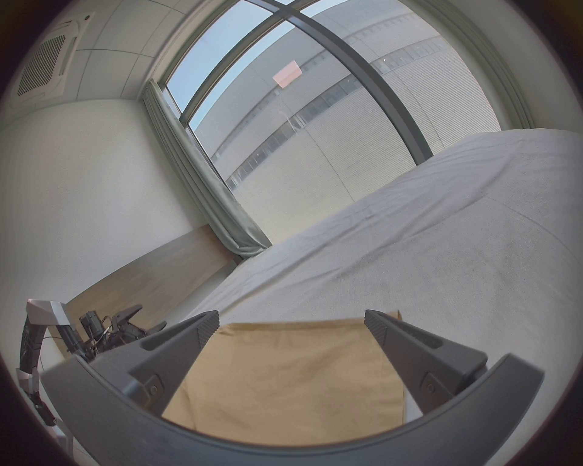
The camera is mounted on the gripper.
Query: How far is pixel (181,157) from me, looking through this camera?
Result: 116.3 centimeters
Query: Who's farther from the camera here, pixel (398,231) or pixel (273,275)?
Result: Pixel (273,275)
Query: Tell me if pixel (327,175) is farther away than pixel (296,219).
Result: No
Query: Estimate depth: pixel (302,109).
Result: 93.9 centimeters
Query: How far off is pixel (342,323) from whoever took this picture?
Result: 20.0 centimeters
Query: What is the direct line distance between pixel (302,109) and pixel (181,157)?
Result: 111.4 centimeters
